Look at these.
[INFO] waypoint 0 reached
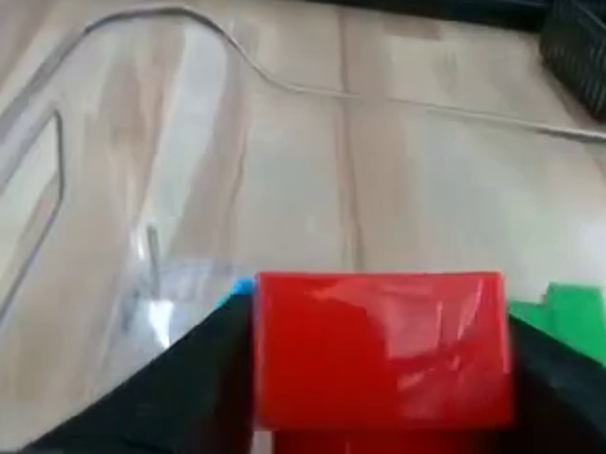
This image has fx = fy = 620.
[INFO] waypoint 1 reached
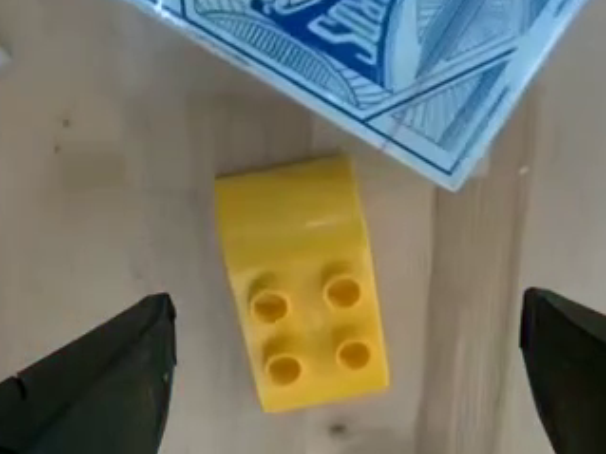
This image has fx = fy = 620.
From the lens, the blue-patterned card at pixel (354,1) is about 126 mm away.
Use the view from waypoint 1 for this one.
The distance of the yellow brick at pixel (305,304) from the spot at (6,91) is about 87 mm.
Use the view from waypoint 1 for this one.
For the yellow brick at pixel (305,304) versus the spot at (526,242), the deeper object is the spot at (526,242).
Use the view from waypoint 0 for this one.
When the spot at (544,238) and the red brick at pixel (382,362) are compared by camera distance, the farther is the spot at (544,238).
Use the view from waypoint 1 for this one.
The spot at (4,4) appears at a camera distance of 138 mm.
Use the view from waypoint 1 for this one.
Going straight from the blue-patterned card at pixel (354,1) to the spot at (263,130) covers 41 mm.
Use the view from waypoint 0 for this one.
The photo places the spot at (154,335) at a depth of 232 mm.
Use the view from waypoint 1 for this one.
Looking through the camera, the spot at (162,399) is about 98 mm away.
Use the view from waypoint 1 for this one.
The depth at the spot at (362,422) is 192 mm.
